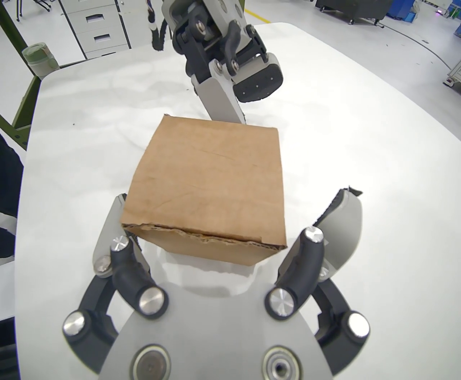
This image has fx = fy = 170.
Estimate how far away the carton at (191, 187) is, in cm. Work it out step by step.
Physical size ≈ 7.9 cm
Edges: (132, 180), (283, 199)
Size in the image = √((283 - 132)² + (199 - 180)²) = 152 px
Depth = focal length × physical size / size in the image = 170 × 7.9 / 152 = 8.8 cm
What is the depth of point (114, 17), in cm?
120.2
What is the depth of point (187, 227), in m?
0.081
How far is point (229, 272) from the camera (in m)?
0.149
